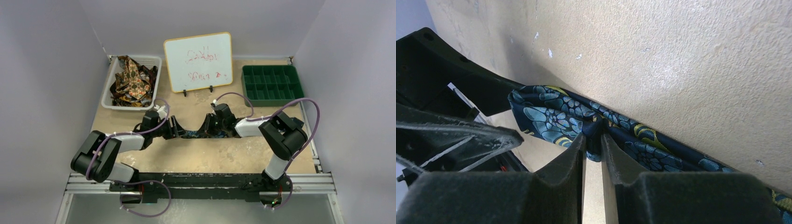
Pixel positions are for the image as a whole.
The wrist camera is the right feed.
[request] In this picture, how far from the camera is the surface at x=483, y=127, in millimetres?
[reply] 157 mm
[request] From the camera, how far is the surface at x=691, y=172, in millimetres?
[reply] 34 mm
[request] What's the depth to the surface at x=503, y=80, in millimetres?
[reply] 200 mm
[request] What's the camera depth reading for the surface at x=416, y=35, in millimetres?
[reply] 181 mm
[request] Tell me if the surface at x=547, y=150 is nearer to the camera than 500 mm. Reply YES or NO.
[reply] YES
